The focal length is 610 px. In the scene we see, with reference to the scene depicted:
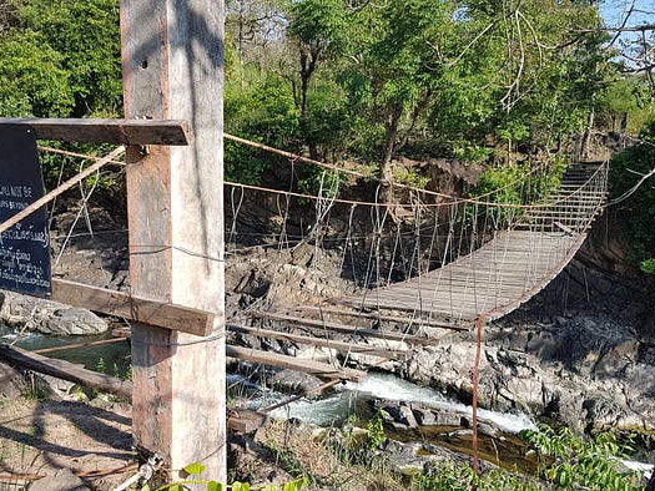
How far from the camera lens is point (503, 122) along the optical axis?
920 centimetres

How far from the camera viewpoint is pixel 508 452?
17.9ft

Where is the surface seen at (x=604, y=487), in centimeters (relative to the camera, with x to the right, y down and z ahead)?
(98, 86, 224)

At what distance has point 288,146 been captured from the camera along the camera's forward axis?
406 inches

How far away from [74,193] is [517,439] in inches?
320

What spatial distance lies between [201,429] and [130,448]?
3.77 ft

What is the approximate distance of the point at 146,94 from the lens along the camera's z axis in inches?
48.1

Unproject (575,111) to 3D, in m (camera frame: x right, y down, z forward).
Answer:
(3.49, -1.89, 8.88)

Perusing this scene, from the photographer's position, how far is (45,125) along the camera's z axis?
1.28m

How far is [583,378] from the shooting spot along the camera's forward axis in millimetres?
6960

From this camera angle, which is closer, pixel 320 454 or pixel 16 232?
pixel 16 232

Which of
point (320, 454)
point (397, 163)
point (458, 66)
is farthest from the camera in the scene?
point (397, 163)

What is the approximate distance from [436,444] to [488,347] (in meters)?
2.19

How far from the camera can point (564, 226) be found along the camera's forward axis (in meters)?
6.53

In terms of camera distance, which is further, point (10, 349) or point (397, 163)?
point (397, 163)

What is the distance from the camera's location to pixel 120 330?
9.08ft

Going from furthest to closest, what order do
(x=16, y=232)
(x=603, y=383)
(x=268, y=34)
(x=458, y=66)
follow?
(x=268, y=34) > (x=458, y=66) > (x=603, y=383) > (x=16, y=232)

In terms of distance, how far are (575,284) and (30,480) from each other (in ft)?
25.9

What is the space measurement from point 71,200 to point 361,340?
6022 millimetres

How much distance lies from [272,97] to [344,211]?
273 centimetres

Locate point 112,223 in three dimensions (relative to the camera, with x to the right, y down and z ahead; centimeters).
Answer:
(-380, -39, 1066)

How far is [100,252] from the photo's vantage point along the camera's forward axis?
381 inches

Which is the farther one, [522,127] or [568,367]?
[522,127]
